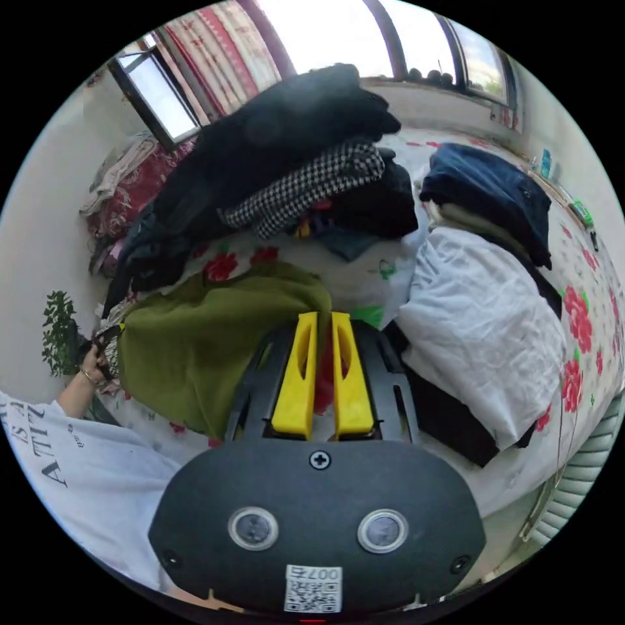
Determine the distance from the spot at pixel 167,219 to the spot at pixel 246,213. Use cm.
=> 41.1 centimetres
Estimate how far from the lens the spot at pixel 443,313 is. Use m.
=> 0.201 metres
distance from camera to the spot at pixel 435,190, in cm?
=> 29.1 centimetres
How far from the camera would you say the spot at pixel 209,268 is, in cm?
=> 56.3 centimetres
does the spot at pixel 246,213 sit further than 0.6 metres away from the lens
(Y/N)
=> N
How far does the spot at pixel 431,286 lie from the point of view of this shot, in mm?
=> 235 millimetres
